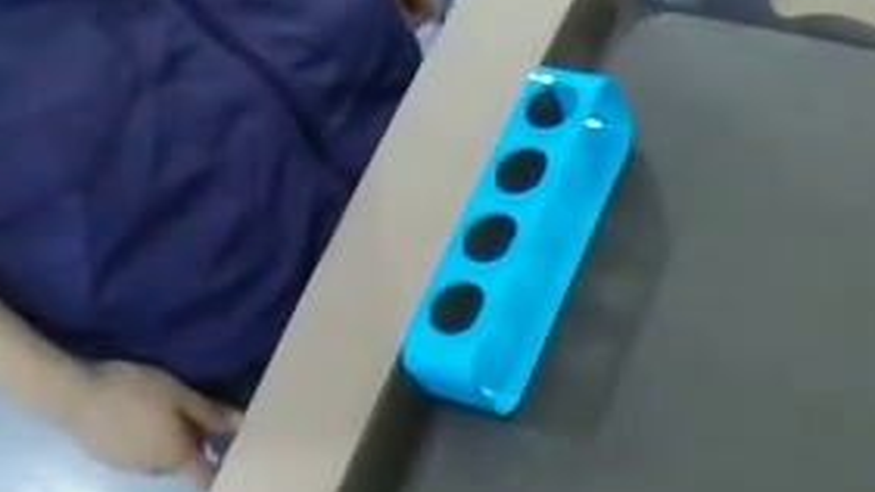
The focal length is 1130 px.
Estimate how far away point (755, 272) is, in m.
0.547
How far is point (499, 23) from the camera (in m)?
0.648
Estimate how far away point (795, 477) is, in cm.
50.6
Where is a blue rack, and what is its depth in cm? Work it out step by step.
Position in the image: (493, 300)
Edge pixels: (450, 399), (590, 76)
Apparent size = sqrt((590 - 450)**2 + (399 - 76)**2) = 352 px
Actual size ~ 17.2 cm
Depth = focal length * actual size / apparent size = 1130 * 17.2 / 352 = 55.2 cm
